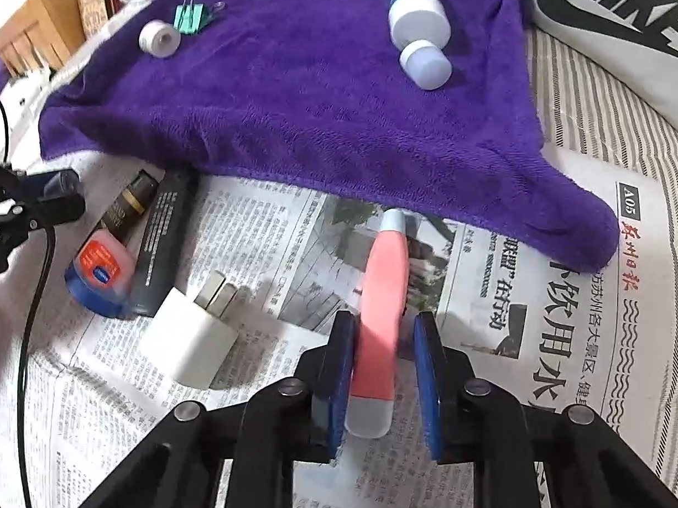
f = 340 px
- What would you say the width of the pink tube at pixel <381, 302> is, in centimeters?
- Something like 1.5 centimeters.
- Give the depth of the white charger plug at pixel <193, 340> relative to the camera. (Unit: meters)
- The depth is 0.099 meters.
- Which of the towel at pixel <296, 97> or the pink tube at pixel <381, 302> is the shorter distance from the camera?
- I'd say the pink tube.
